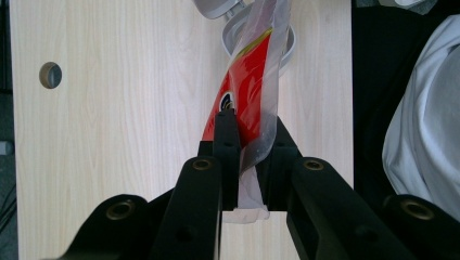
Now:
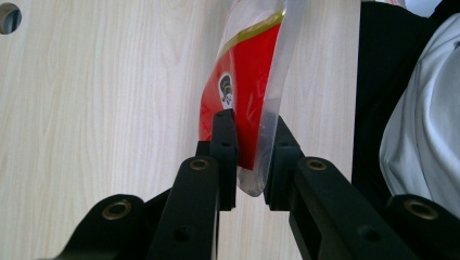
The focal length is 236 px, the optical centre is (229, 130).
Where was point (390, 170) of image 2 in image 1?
[392, 172]
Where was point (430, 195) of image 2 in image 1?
[429, 196]
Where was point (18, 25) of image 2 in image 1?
[60, 80]
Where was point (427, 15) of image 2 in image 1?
[426, 11]
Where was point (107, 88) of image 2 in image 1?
[138, 125]
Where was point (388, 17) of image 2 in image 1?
[386, 23]
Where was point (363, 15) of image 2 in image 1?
[361, 23]
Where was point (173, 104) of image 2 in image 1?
[193, 134]
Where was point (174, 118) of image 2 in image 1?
[195, 146]
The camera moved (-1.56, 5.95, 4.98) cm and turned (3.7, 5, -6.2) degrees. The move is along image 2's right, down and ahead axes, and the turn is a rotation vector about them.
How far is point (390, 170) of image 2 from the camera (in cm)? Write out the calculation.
Same point in image 1: (392, 172)
Lens distortion: small
Without the rotation = (392, 172) rotated by (-3.7, -5, 6.2) degrees = (360, 201)
Disparity in y = 201 - 170 = 31 px
Pixels from centre = 201 - 130 = 71 px
Depth = (focal length · move down - pixels from centre · move ahead) / disparity = (236 · 5.95 - 71 · 4.98) / 31 = (1404.2 - 353.58) / 31 = 1050.62 / 31 = 33.9 cm
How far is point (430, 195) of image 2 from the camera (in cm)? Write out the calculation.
Same point in image 1: (429, 196)
Lens distortion: small
Without the rotation = (429, 196) rotated by (-3.7, -5, 6.2) degrees = (391, 227)
Disparity in x = 391 - 430 = -39 px
Pixels from centre = 391 - 229 = 162 px
Depth = (focal length · move right - pixels from centre · move ahead) / disparity = (236 · (-1.56) - 162 · 4.98) / (-39) = (-368.16 - 806.76) / (-39) = -1174.92 / (-39) = 30.1 cm
